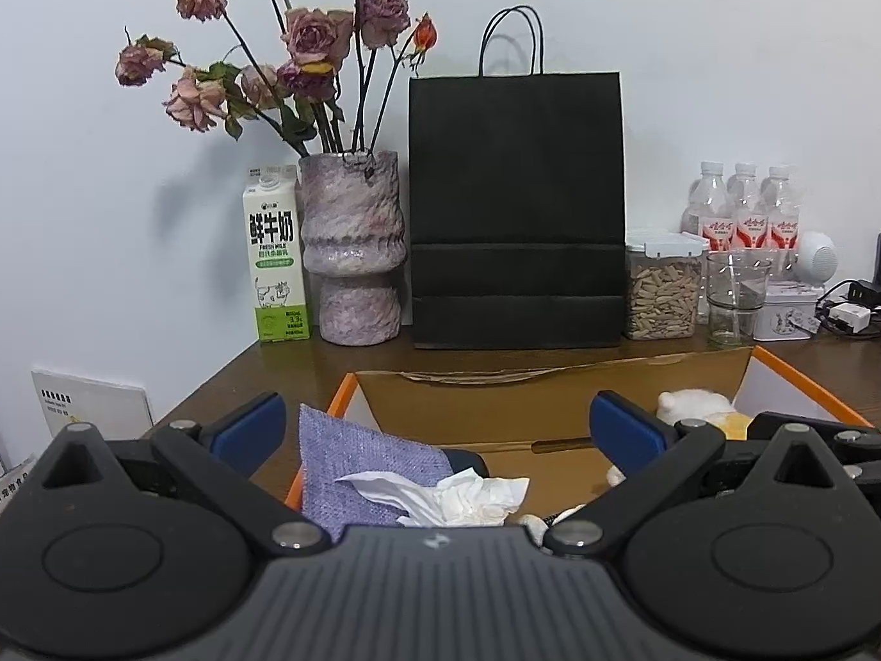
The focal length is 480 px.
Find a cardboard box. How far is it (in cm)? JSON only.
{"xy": [525, 422], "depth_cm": 35.3}
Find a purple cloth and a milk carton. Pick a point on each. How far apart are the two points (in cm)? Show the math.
Purple cloth: pixel (337, 448), depth: about 24.3 cm
Milk carton: pixel (269, 196), depth: about 59.3 cm
Offset in the image plane: about 25.8 cm
Depth offset = 59.3 - 24.3 = 35.0 cm
Distance = sqrt(offset in the image plane^2 + depth offset^2) = sqrt(25.8^2 + 35.0^2) = 43.5 cm
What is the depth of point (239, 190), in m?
0.697
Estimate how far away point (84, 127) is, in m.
0.706
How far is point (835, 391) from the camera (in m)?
0.364
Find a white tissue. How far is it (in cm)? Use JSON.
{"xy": [465, 497], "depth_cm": 22.3}
